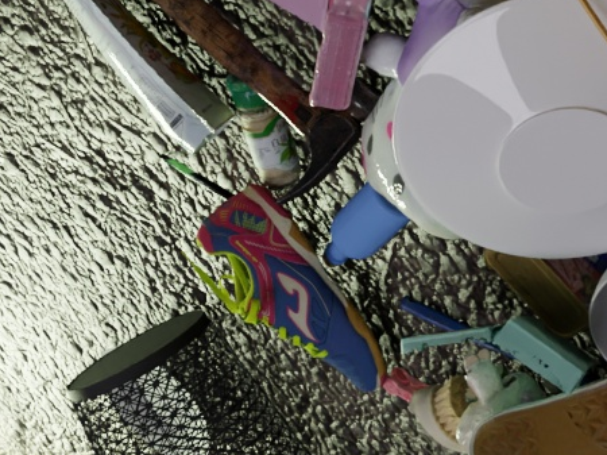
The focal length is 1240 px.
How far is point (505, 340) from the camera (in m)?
0.917
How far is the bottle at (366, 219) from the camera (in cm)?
105.6
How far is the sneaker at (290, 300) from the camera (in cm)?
112.1
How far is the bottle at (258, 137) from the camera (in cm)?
106.2
